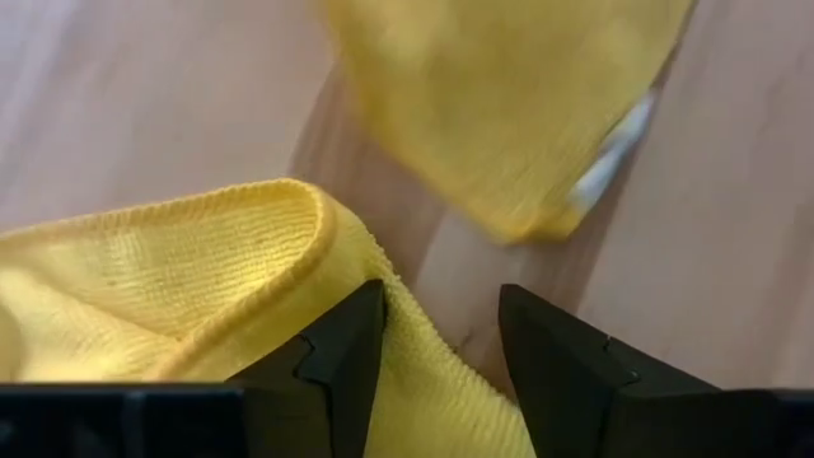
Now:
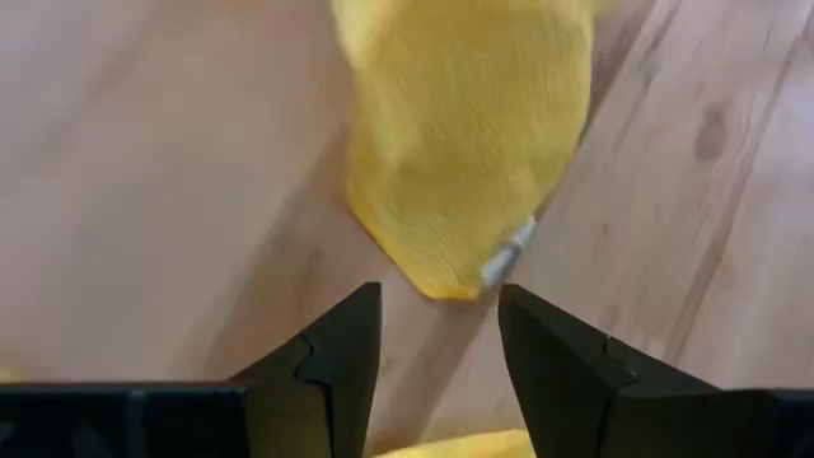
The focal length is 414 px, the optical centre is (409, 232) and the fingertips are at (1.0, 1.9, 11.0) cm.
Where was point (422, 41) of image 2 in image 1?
out of view
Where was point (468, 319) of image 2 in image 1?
[579, 247]
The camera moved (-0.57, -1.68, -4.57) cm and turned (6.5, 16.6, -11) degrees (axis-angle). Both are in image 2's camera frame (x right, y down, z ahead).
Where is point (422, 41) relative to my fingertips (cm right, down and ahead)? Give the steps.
Same point in image 1: out of view, so can't triangulate
Depth by eye ≈ 10.9 cm
Right of the camera = (x - centre x) * depth / focal length = (422 - 409) * 10.9 / 414 = 0.3 cm
Down from the camera = (y - centre y) * depth / focal length = (41 - 232) * 10.9 / 414 = -5.0 cm
Offset = (right, down, depth) - fingertips = (0.3, -5.0, 10.9) - (1.0, 1.9, 11.0) = (-0.7, -6.9, -0.1) cm
Between the fingers? no
